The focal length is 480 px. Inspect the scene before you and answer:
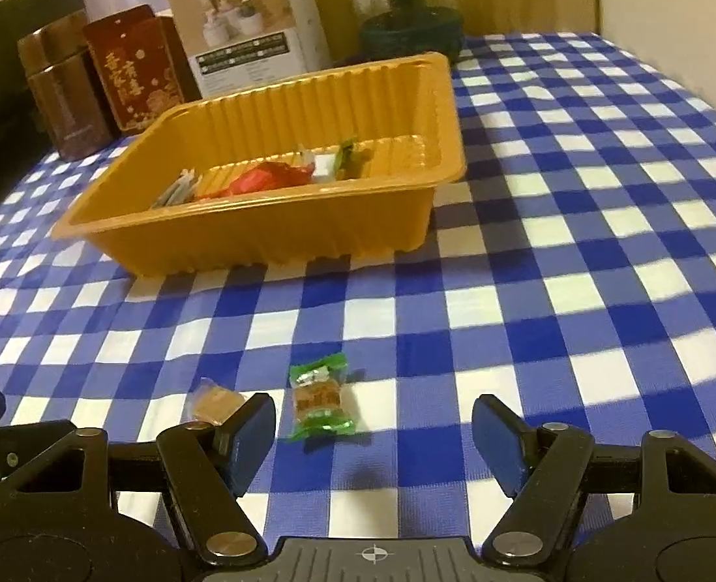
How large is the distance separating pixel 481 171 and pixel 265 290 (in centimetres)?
18.2

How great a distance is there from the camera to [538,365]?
0.708 feet

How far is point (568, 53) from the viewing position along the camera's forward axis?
0.519 m

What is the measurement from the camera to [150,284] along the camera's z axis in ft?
1.093

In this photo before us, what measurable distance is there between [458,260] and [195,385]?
0.165 meters

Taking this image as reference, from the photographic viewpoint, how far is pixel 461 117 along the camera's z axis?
0.424m

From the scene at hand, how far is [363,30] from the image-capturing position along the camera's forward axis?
0.518 m

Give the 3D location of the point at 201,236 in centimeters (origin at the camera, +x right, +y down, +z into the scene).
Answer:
(-9.7, -3.3, 29.0)

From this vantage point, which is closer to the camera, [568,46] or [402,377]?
[402,377]

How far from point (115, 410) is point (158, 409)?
1.23 inches

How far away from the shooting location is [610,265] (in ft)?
0.825

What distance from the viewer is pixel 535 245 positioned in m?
0.278

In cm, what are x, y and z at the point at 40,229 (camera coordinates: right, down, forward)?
(-34.3, -6.5, 44.4)

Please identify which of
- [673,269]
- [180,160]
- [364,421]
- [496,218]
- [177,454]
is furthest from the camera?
[180,160]

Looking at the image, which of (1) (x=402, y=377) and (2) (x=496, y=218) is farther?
(2) (x=496, y=218)

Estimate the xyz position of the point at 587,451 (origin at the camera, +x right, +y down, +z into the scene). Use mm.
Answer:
(42, 30, 80)

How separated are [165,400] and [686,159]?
1.330 ft

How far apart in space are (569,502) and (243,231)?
0.252 metres

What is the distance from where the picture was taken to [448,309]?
0.835ft

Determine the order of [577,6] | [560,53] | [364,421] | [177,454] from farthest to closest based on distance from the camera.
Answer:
[577,6], [560,53], [364,421], [177,454]

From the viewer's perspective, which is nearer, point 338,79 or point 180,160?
point 338,79

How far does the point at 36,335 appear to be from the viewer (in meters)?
0.314

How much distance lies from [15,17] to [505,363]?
95.1cm
